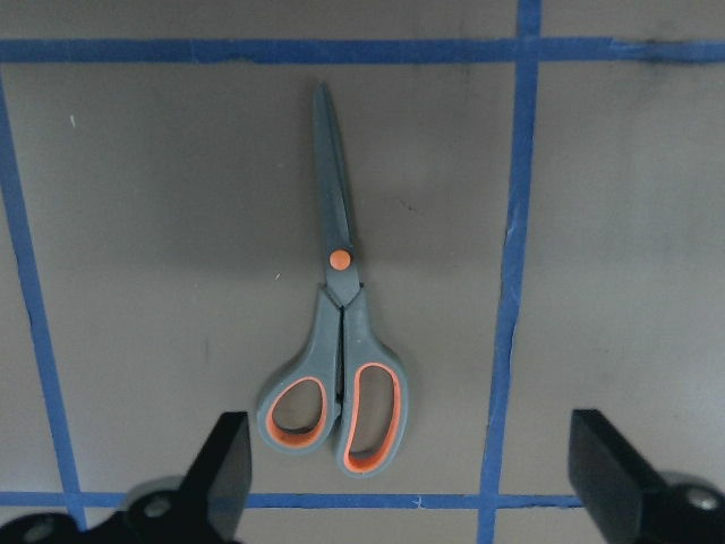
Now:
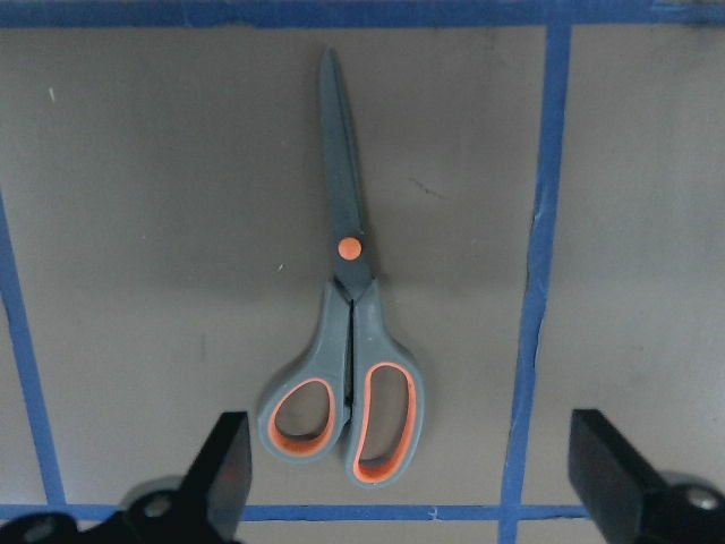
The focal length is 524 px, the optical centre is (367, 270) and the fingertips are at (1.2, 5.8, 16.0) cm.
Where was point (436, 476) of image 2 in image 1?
[420, 467]
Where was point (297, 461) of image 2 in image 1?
[292, 453]
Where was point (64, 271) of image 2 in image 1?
[81, 278]
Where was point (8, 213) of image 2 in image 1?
[31, 226]
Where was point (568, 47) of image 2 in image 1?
[535, 81]
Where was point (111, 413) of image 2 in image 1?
[122, 408]
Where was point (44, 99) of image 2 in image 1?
[66, 125]
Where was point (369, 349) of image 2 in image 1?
[357, 351]
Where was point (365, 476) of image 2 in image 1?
[354, 467]
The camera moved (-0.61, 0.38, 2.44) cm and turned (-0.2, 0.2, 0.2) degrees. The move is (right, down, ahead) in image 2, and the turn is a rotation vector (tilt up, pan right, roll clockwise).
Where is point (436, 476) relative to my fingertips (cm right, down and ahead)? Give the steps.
Same point in image 1: (420, 467)
Lens distortion: small
Without the rotation = (420, 467) rotated by (0.2, -0.2, -0.2) degrees = (419, 465)
Parallax in x = 419 - 436 = -17 px
Pixels from centre = 419 - 367 = 52 px
Depth = (focal length × move right - pixels from centre × move ahead) / parallax = (524 × (-0.61) - 52 × 2.44) / (-17) = (-319.64 - 126.88) / (-17) = -446.52 / (-17) = 26.3 cm
Right of the camera = (x - centre x) × depth / focal length = (436 - 367) × 26.3 / 524 = 3.5 cm
Down from the camera = (y - centre y) × depth / focal length = (476 - 270) × 26.3 / 524 = 10.3 cm
From the fingertips = (right, down, depth) - fingertips = (3.5, 10.3, 26.3) - (1.2, 5.8, 16.0) = (2.3, 4.5, 10.3) cm
Between the fingers? no
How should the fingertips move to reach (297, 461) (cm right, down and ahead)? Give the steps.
Same point in image 1: (292, 453)
Lens distortion: small
Without the rotation = (292, 453) rotated by (0.2, -0.2, -0.2) degrees = (291, 451)
Parallax in y = 451 - 461 = -10 px
Pixels from centre = 451 - 270 = 181 px
Depth = (focal length × move down - pixels from centre × move ahead) / parallax = (524 × 0.38 - 181 × 2.44) / (-10) = (199.12 - 441.64) / (-10) = -242.52 / (-10) = 24.3 cm
Right of the camera = (x - centre x) × depth / focal length = (297 - 367) × 24.3 / 524 = -3.2 cm
Down from the camera = (y - centre y) × depth / focal length = (461 - 270) × 24.3 / 524 = 8.9 cm
From the fingertips = (right, down, depth) - fingertips = (-3.2, 8.9, 24.3) - (1.2, 5.8, 16.0) = (-4.4, 3.1, 8.3) cm
Between the fingers? no
